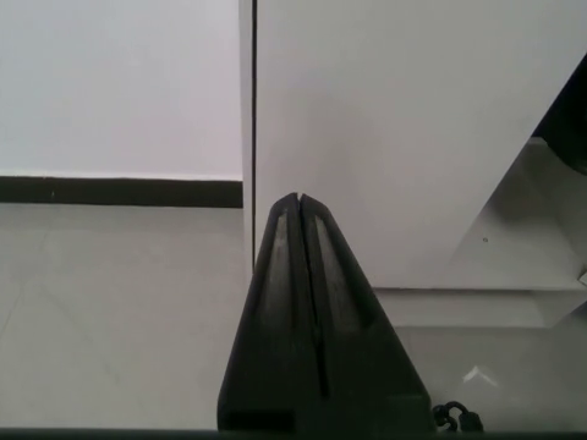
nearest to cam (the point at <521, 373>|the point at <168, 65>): the point at <168, 65>
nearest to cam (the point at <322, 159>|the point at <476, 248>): the point at <322, 159>
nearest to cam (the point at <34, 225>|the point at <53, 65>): the point at <53, 65>
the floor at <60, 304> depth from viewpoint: 0.534 meters
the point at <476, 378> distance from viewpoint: 0.548 meters
